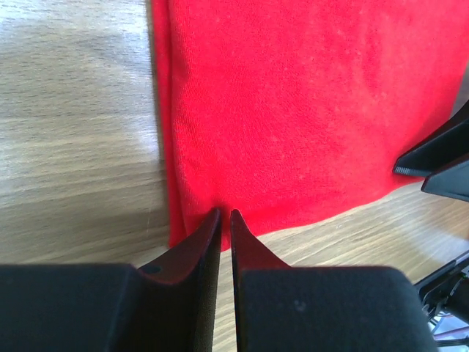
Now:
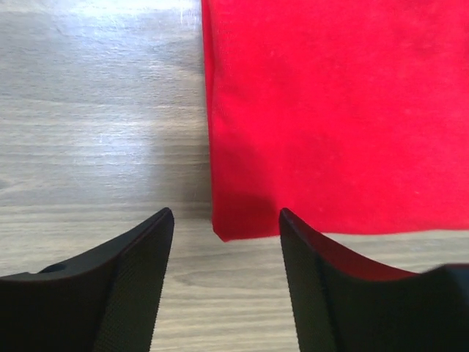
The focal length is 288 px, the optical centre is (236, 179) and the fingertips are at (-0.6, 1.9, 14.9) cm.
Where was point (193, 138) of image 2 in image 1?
[144, 152]
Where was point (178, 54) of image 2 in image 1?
[122, 51]
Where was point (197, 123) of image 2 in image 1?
[148, 134]
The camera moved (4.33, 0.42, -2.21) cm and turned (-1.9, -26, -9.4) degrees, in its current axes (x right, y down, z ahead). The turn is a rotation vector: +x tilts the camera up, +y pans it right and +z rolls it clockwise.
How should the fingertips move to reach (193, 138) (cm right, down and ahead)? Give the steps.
Match in image 1: (144, 152)
Lens distortion: small
With the camera's turn undone = (144, 152) rotated by (1.9, 26, 9.4) degrees = (284, 140)
Disparity in x = 284 - 193 = 91 px
Pixels from centre = 284 - 236 = 48 px
Depth = (focal length * move right - pixels from centre * move ahead) / disparity = (288 * 4.33 - 48 * (-2.21)) / 91 = (1247.04 - (-106.08)) / 91 = 1353.12 / 91 = 14.9 cm
Right of the camera = (x - centre x) * depth / focal length = (193 - 236) * 14.9 / 288 = -2.2 cm
Down from the camera = (y - centre y) * depth / focal length = (138 - 179) * 14.9 / 288 = -2.1 cm
From the fingertips = (right, down, depth) - fingertips = (-2.2, -2.1, 14.9) - (-0.6, 1.9, 14.9) = (-1.6, -4.0, 0.0) cm
Between the fingers? no
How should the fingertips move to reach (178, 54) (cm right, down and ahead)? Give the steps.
Match in image 1: (122, 51)
Lens distortion: small
With the camera's turn undone = (122, 51) rotated by (1.9, 26, 9.4) degrees = (279, 41)
Disparity in x = 279 - 178 = 101 px
Pixels from centre = 279 - 236 = 43 px
Depth = (focal length * move right - pixels from centre * move ahead) / disparity = (288 * 4.33 - 43 * (-2.21)) / 101 = (1247.04 - (-95.03)) / 101 = 1342.07 / 101 = 13.3 cm
Right of the camera = (x - centre x) * depth / focal length = (178 - 236) * 13.3 / 288 = -2.7 cm
Down from the camera = (y - centre y) * depth / focal length = (54 - 179) * 13.3 / 288 = -5.8 cm
From the fingertips = (right, down, depth) - fingertips = (-2.7, -5.8, 13.3) - (-0.6, 1.9, 14.9) = (-2.1, -7.7, -1.6) cm
Between the fingers? no
